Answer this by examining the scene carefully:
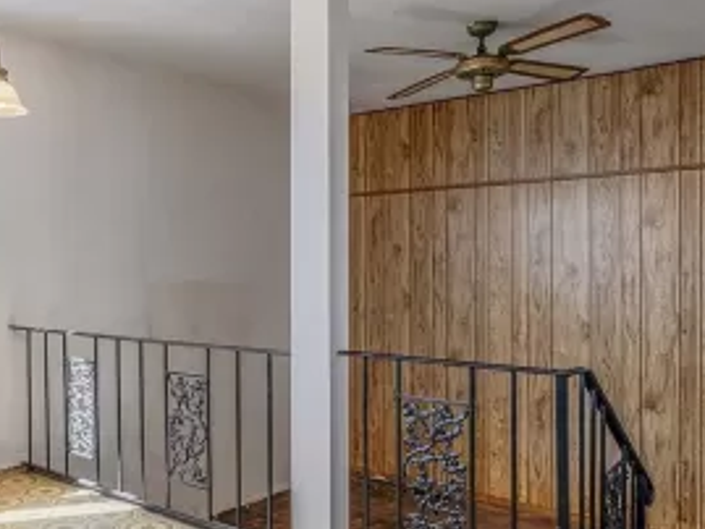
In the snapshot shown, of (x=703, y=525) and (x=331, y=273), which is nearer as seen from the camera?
(x=331, y=273)

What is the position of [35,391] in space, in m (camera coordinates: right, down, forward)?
(-1.90, 0.75, 4.19)

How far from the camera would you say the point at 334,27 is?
280 cm

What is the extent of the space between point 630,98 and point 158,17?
11.0ft

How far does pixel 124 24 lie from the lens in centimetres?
415

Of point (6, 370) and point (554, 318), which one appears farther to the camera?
point (554, 318)

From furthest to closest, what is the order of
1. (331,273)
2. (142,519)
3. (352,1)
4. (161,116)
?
(161,116), (352,1), (142,519), (331,273)

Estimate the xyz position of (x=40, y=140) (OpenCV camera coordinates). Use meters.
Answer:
(-1.91, -0.76, 4.29)

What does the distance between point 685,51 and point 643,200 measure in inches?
38.5

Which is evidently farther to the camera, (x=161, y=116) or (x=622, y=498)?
(x=161, y=116)

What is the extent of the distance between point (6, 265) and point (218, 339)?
6.80 feet

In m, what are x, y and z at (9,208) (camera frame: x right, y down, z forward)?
(-2.02, -0.33, 4.10)

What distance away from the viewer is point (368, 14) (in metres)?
4.21

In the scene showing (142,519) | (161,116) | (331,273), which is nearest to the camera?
(331,273)

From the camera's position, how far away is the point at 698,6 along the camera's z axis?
4.46m

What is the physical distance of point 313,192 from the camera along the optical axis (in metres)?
2.81

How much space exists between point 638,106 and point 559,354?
1.80 meters

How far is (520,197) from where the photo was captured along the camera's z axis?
6066 millimetres

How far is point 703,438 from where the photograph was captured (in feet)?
17.9

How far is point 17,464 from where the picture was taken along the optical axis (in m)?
4.06

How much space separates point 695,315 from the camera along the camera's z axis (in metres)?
5.52

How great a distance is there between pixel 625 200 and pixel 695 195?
0.41 m

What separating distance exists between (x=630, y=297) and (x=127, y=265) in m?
3.43
